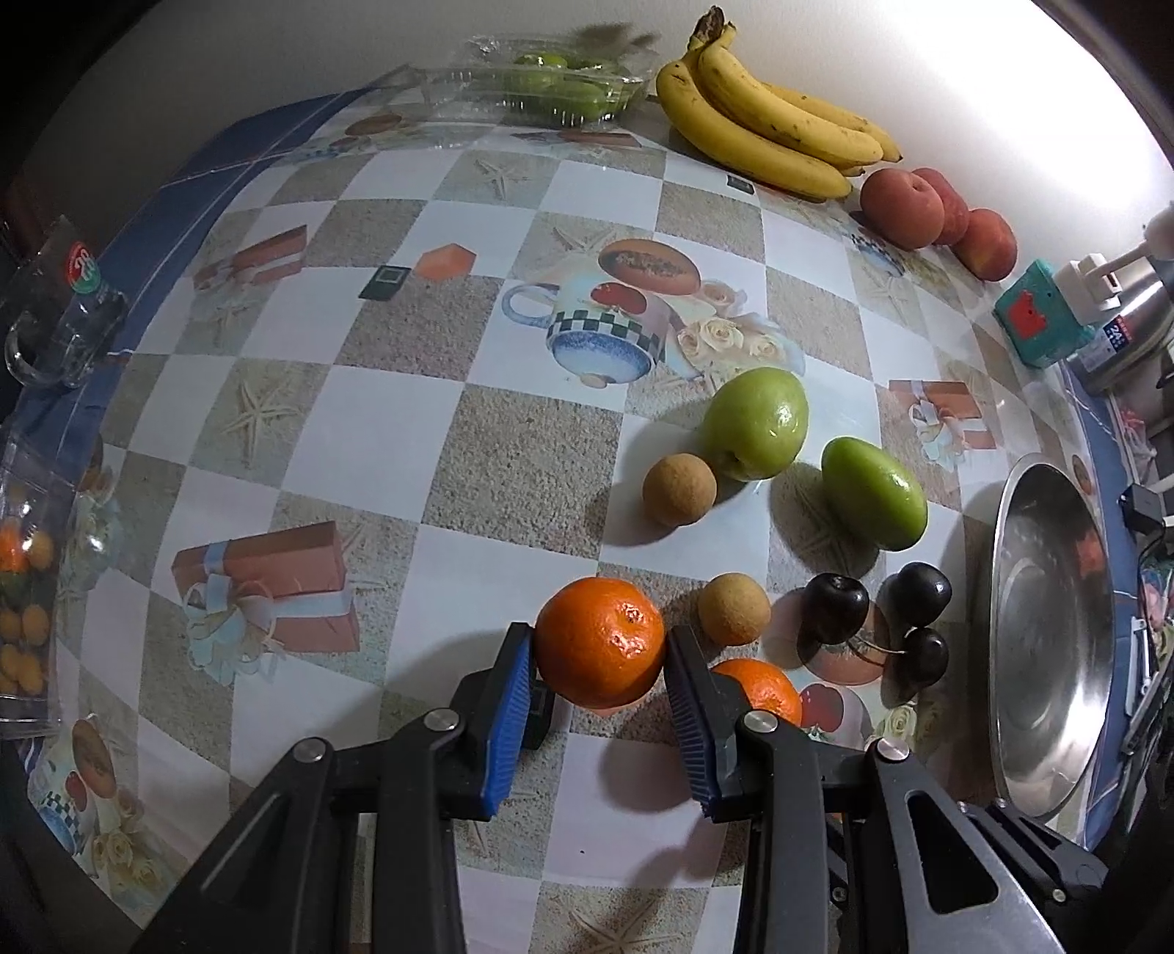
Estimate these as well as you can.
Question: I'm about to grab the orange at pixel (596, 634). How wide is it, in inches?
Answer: 1.3 inches, roughly.

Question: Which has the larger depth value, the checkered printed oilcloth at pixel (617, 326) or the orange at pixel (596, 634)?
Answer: The checkered printed oilcloth is the more distant one.

